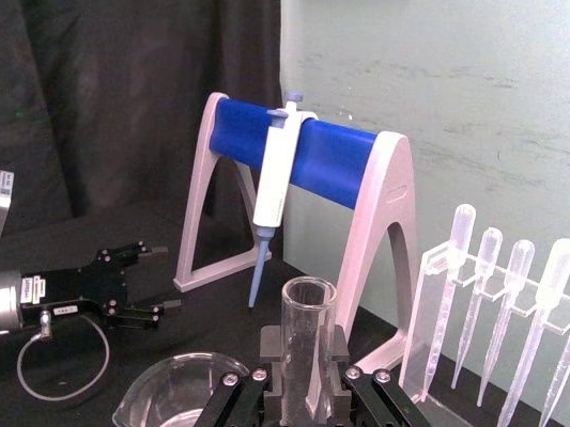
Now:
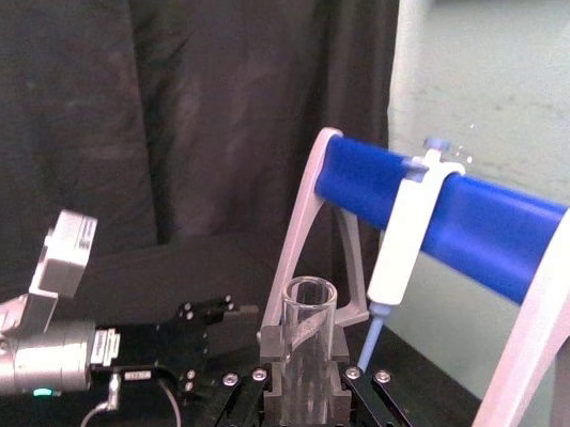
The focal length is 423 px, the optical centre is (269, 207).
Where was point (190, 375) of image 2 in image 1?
[112, 303]
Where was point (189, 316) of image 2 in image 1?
[107, 259]
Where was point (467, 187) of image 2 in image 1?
[319, 128]
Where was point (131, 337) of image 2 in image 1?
[55, 280]
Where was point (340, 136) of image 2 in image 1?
[226, 98]
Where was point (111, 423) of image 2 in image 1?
[47, 364]
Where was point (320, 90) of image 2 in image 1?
[215, 61]
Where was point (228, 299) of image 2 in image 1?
[141, 243]
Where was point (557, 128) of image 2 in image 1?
[411, 85]
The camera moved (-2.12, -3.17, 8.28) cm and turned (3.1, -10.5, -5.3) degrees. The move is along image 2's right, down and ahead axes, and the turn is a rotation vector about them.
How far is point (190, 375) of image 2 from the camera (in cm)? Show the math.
Match in image 1: (112, 303)
Lens distortion: small
Corrected for the turn = (112, 303) rotated by (-3.1, 10.5, 5.3) degrees = (185, 311)
Parallax in y = 311 - 375 = -64 px
Pixels from centre = 311 - 207 = 104 px
Depth = (focal length · move down - pixels from centre · move ahead) / parallax = (423 · (-3.17) - 104 · 8.28) / (-64) = (-1340.91 - 861.12) / (-64) = -2202.03 / (-64) = 34.4 cm
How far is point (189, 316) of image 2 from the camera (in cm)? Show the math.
Match in image 1: (107, 259)
Lens distortion: small
Corrected for the turn = (107, 259) rotated by (-3.1, 10.5, 5.3) degrees = (185, 268)
Parallax in y = 268 - 316 = -48 px
Pixels from centre = 268 - 207 = 61 px
Depth = (focal length · move down - pixels from centre · move ahead) / parallax = (423 · (-3.17) - 61 · 8.28) / (-48) = (-1340.91 - 505.08) / (-48) = -1845.99 / (-48) = 38.5 cm
